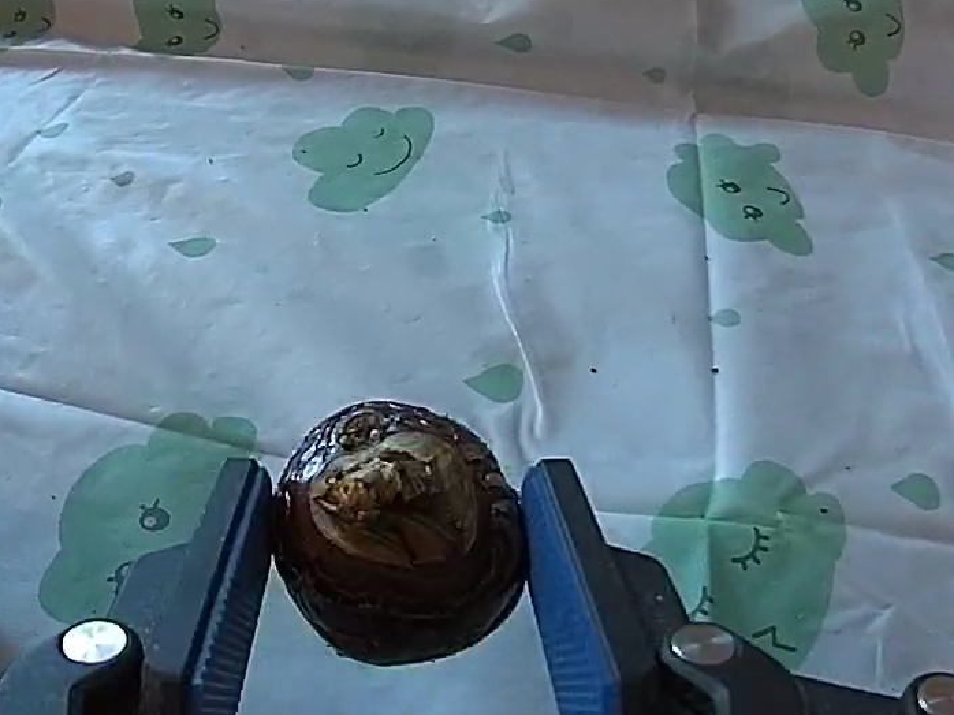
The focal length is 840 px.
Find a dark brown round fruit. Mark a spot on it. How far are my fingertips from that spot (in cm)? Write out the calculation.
Where the fingertips would meet: at (396, 496), depth ≈ 12.9 cm
Dark brown round fruit: at (398, 522), depth ≈ 10.7 cm
Forward = object depth - fingertip depth = 10.7 - 12.9 = -2.2 cm
Right of the fingertips ≈ 0.0 cm
Down from the fingertips ≈ -0.2 cm
Distance = √(forward² + right² + down²) = √((-2.2)² + 0.0² + (-0.2)²) = 2.2 cm
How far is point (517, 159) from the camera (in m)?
0.269
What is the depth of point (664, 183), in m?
0.254
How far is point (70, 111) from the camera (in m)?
0.310
